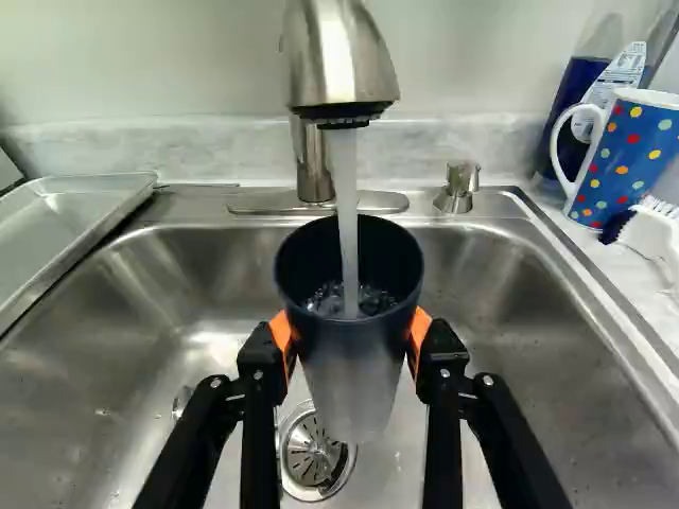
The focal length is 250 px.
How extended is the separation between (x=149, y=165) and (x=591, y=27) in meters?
0.665

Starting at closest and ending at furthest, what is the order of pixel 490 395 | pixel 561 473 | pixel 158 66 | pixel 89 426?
pixel 490 395 < pixel 561 473 < pixel 89 426 < pixel 158 66

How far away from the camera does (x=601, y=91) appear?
0.275 m

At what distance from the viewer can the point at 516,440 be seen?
0.305 feet

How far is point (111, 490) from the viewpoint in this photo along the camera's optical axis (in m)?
0.286

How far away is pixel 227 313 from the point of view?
1.402 feet

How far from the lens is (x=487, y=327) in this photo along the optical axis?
1.243 feet

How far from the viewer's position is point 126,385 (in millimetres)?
328

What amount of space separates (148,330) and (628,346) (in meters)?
0.547

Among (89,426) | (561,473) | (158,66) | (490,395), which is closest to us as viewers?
(490,395)

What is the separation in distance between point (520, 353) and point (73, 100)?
2.414ft

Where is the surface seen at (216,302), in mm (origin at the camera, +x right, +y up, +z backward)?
(-217, -61, -416)

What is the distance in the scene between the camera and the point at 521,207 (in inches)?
14.15

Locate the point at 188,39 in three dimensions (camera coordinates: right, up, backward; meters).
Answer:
(-0.212, 0.298, -0.325)

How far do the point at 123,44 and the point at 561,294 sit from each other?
622 mm

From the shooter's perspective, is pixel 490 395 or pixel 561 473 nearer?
pixel 490 395

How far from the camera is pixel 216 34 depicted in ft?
1.057

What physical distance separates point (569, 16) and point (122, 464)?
0.796 metres

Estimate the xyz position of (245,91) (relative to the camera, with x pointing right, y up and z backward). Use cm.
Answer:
(-15.1, 25.4, -36.7)

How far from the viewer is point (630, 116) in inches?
9.54

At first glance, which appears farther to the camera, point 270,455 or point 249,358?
point 249,358

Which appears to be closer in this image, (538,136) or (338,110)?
(338,110)

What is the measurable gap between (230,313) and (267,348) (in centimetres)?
34.0
